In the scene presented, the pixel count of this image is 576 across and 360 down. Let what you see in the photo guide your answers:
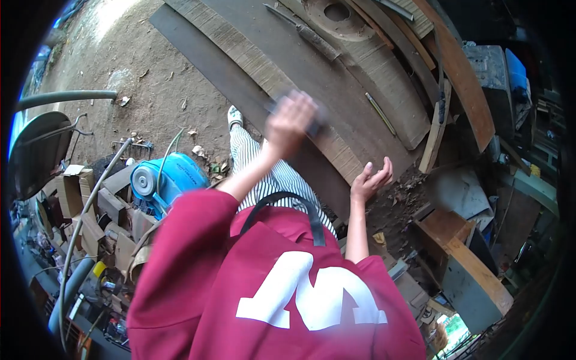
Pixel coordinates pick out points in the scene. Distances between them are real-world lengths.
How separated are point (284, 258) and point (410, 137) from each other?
18.20 inches

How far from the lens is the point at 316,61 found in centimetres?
35.2

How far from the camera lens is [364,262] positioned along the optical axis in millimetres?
339

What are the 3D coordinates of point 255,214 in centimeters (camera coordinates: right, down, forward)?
(-7.5, 7.5, 40.2)

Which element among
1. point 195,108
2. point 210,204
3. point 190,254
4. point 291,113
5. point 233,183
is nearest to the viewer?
point 190,254

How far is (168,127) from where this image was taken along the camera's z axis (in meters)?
1.029

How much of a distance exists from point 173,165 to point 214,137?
35.8 centimetres

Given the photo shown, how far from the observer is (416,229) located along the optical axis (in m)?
1.621

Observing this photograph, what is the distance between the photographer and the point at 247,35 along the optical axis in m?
0.308

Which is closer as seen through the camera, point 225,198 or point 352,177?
point 225,198

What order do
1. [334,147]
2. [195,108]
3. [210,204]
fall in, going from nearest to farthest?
[210,204]
[334,147]
[195,108]

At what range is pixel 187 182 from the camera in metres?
0.887

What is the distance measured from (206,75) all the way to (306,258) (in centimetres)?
41.3

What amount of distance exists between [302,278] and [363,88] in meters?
0.427

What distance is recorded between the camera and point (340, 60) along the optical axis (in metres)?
0.355

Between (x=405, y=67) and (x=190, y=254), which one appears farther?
(x=405, y=67)

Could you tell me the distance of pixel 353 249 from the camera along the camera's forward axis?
1.280 ft

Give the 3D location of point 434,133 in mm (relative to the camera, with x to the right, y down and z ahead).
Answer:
(433, -141, 412)

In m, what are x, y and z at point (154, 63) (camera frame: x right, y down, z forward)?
(-0.979, -0.849, 0.852)

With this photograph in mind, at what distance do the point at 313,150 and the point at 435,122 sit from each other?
394mm

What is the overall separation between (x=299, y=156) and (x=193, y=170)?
0.877 m

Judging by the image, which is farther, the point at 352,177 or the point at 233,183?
the point at 352,177

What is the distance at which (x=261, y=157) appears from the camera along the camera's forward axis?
0.347 m
